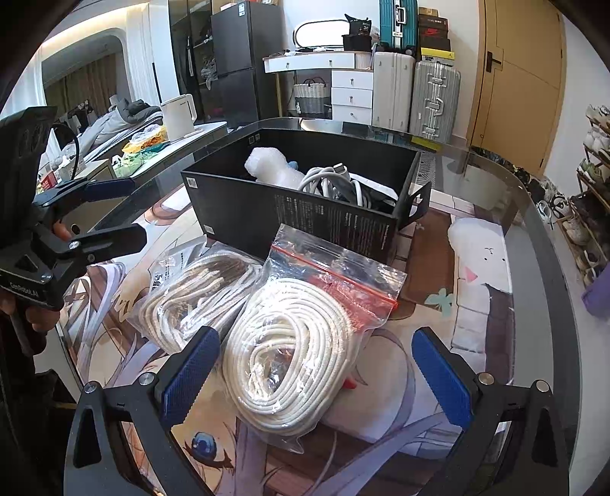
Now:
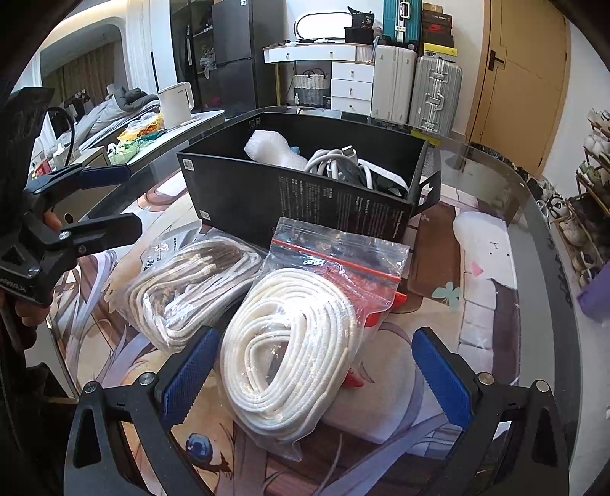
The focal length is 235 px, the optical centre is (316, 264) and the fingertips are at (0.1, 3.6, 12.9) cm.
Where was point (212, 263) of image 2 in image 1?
[220, 277]
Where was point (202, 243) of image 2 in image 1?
[209, 258]
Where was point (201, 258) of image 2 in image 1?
[209, 272]
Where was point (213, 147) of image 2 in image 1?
[215, 164]
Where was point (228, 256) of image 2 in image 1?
[234, 269]
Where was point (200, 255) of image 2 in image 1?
[208, 269]
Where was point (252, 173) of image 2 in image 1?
[252, 192]
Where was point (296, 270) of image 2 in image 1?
[296, 282]
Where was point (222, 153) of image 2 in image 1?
[224, 170]
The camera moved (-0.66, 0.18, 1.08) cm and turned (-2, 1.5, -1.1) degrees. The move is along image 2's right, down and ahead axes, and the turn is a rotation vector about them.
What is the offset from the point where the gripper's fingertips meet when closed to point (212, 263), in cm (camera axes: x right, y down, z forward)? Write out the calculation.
In image 1: (220, 277)
Lens distortion: small
Without the rotation = (220, 277) rotated by (2, -1.5, 1.1) degrees = (213, 267)
Disparity in y = 267 - 263 = 4 px, too small to triangulate
Depth ~ 13.3 cm
Right of the camera ~ -6.4 cm
Down from the camera ~ -0.1 cm
From the fingertips = (right, down, depth) - fingertips = (-6.4, -0.1, 13.3) - (0.1, 3.6, 12.9) = (-6.5, -3.7, 0.4) cm
Between the fingers? no
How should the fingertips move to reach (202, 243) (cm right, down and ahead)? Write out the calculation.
In image 1: (209, 258)
Lens distortion: small
Without the rotation = (209, 258) rotated by (2, -1.5, 1.1) degrees = (202, 248)
Disparity in y = 248 - 243 = 5 px, too small to triangulate
Depth ~ 14.0 cm
Right of the camera ~ -7.5 cm
Down from the camera ~ -1.3 cm
From the fingertips = (right, down, depth) - fingertips = (-7.5, -1.3, 14.0) - (0.1, 3.6, 12.9) = (-7.6, -4.9, 1.1) cm
Between the fingers? no
